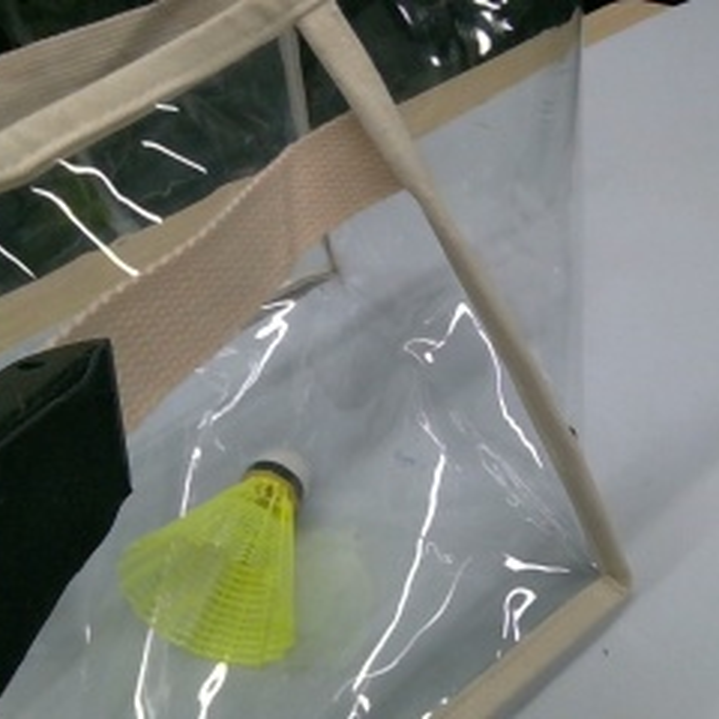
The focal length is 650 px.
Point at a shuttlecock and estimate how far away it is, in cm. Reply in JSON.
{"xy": [220, 570], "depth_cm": 24.6}
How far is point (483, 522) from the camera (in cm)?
25.6
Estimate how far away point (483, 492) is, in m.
0.265
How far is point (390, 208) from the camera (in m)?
0.415
